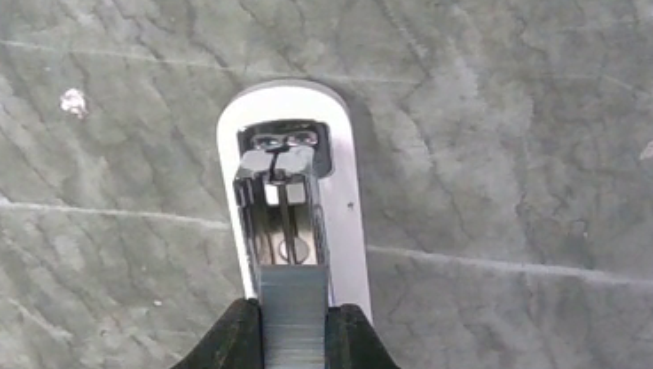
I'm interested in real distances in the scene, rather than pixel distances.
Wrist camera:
What distance separates pixel (91, 332) from pixel (298, 313)? Roughly is fine. -> Somewhere around 4in.
Of pixel (298, 313) and pixel (91, 332), which lies nearer to the camera? -> Pixel (298, 313), by the look of it.
How far from the camera would you say pixel (300, 169) is? Roughly is fine. -> Around 6in.
